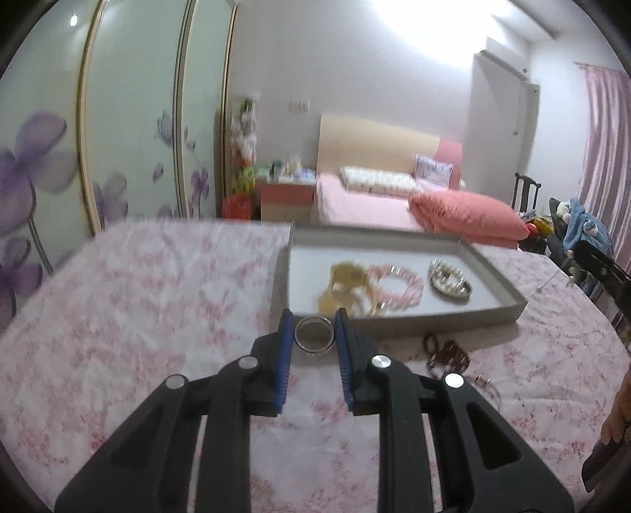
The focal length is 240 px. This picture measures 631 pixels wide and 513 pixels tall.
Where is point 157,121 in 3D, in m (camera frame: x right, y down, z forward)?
(-0.843, -0.729, 0.943)

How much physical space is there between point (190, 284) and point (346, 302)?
7.66 inches

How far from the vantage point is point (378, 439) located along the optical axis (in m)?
0.140

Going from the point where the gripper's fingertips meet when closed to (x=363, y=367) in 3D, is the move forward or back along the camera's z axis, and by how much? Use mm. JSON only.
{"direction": "back", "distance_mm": 52}

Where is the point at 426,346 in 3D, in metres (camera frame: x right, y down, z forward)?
(0.116, 0.092, 0.221)

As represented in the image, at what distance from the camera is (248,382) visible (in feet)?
0.229

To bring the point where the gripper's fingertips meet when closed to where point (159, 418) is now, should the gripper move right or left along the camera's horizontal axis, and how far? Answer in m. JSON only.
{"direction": "left", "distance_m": 0.047}

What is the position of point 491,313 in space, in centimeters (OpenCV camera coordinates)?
(21.4, 6.8, 23.0)

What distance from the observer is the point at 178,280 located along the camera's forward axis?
0.279 meters

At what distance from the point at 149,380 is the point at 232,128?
208.6cm

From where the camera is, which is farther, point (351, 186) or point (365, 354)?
point (351, 186)

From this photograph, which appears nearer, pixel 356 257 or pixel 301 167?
pixel 356 257

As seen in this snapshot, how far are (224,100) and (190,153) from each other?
0.790 m

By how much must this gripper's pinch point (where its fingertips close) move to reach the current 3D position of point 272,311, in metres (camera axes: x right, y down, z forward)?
(-0.045, 0.024, 0.125)

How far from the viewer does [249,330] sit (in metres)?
0.227

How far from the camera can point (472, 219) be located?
1089mm

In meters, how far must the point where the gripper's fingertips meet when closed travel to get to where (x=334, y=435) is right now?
0.098

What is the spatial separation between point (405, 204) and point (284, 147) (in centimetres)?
118.7

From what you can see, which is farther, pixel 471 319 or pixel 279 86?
pixel 279 86

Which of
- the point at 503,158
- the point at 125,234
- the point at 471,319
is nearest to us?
the point at 471,319

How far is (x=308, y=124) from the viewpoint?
6.427ft

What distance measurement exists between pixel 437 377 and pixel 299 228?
0.287m

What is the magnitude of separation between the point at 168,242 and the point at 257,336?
26.1cm

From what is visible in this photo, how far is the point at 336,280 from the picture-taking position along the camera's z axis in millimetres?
281

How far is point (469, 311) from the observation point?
22.1cm

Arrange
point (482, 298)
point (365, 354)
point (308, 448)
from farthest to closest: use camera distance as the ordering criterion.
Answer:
point (482, 298), point (308, 448), point (365, 354)

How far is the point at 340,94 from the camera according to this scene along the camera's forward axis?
1820 millimetres
